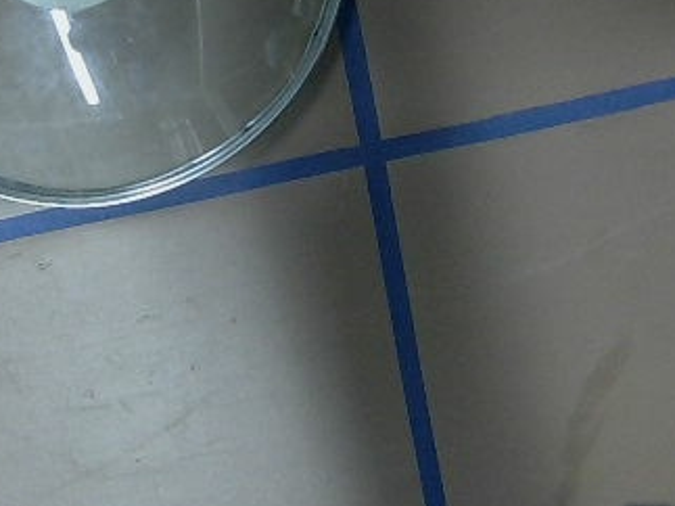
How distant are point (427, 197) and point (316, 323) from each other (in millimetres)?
77

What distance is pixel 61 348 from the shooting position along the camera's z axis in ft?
1.44

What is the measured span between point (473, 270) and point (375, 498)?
4.79 inches

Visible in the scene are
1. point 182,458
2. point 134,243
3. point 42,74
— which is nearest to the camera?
point 42,74

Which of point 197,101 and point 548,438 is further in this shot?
point 548,438

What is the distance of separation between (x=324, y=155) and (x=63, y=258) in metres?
0.13

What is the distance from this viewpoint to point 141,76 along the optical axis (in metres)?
0.41

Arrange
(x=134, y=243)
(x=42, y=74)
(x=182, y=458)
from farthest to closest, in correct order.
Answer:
(x=182, y=458)
(x=134, y=243)
(x=42, y=74)

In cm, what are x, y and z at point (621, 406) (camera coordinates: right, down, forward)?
(13.5, 7.3, 48.6)

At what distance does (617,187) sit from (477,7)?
106 mm

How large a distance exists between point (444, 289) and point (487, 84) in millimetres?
96

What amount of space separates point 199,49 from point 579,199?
187 mm

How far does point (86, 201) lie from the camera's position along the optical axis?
41.7 centimetres

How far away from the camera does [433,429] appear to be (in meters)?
0.48

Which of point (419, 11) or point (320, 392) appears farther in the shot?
point (320, 392)

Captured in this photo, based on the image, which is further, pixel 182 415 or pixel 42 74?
pixel 182 415

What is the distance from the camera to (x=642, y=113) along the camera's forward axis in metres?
0.45

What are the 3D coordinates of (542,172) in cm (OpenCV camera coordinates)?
(9.3, -3.7, 44.9)

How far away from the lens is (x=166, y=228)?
43.2 cm

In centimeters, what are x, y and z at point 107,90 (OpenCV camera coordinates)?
(-10.0, -7.1, 41.2)

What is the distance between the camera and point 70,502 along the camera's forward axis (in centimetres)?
46.0

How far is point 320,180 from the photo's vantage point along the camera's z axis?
1.431 ft

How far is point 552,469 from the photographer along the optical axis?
19.28 inches
